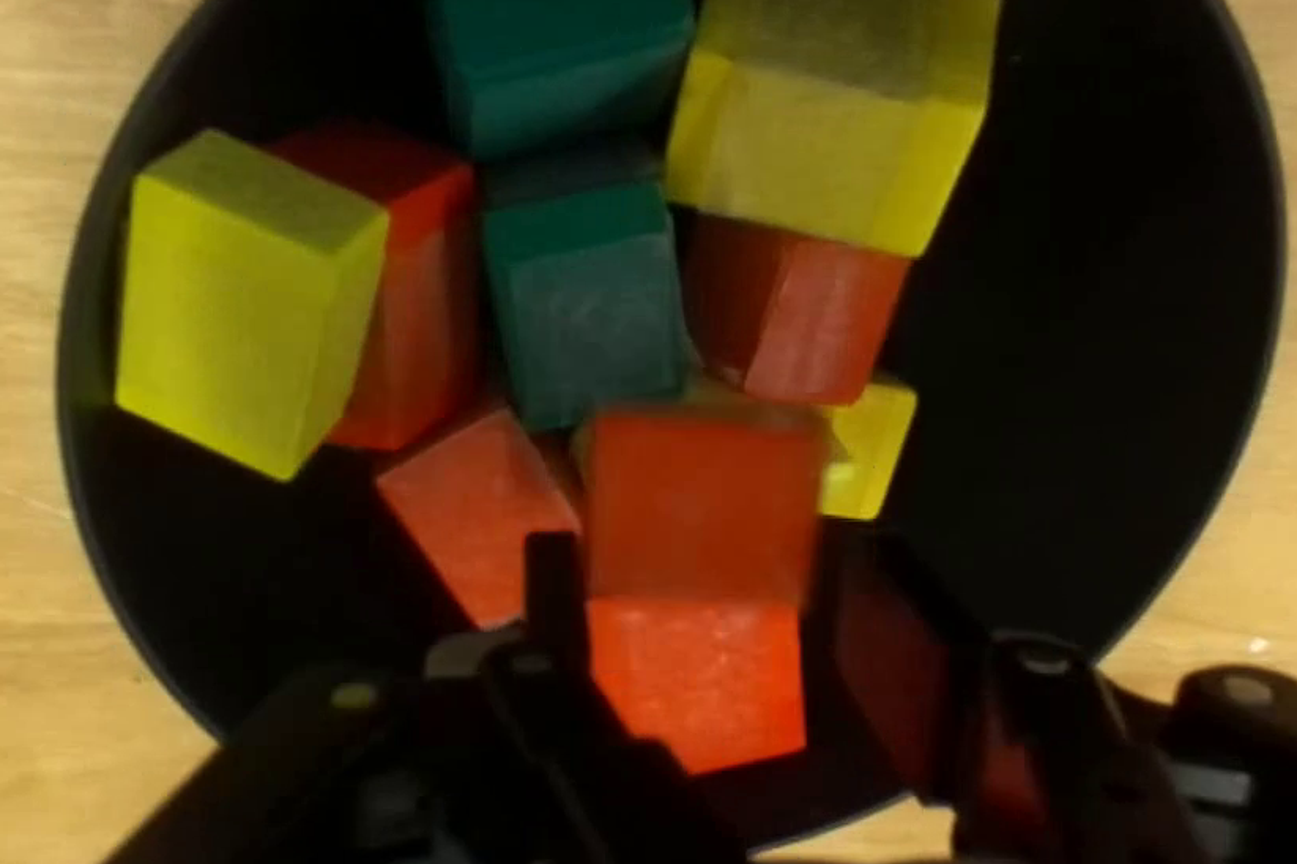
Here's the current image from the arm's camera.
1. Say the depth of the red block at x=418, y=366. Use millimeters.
173 millimeters
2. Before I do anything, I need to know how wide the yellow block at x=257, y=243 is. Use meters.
0.032 meters
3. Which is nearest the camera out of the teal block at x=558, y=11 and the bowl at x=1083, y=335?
the teal block
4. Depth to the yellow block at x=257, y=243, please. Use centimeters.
14.0 centimeters
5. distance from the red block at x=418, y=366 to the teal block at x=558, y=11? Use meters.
0.053 meters
